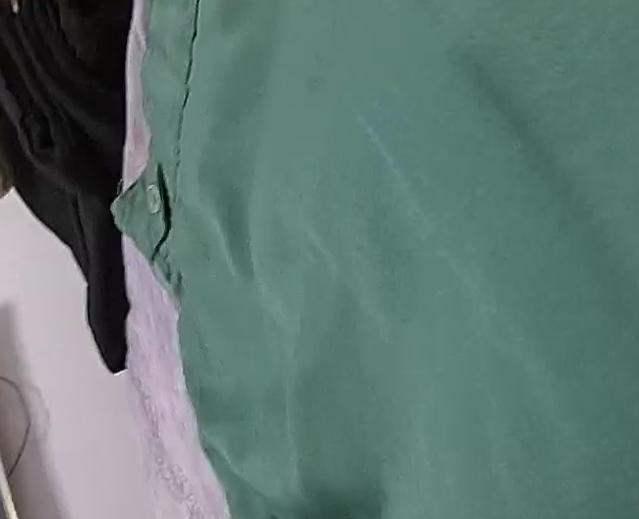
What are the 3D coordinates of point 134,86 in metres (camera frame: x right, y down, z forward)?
(-0.130, -0.120, 0.385)

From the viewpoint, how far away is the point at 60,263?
1.568 meters

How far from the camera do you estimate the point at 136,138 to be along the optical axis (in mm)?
393

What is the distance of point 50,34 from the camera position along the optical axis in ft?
1.390

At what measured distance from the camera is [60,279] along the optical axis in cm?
154.1

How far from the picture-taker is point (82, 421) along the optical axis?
135.2cm

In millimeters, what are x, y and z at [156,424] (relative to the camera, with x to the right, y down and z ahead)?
(-176, 161, 596)

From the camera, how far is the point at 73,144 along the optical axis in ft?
1.359

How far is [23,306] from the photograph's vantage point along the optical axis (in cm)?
147.9

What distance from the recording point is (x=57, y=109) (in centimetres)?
41.8

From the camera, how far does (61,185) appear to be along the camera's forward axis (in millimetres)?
443

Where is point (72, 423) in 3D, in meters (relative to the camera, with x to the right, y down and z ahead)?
(-0.625, 0.355, 1.344)
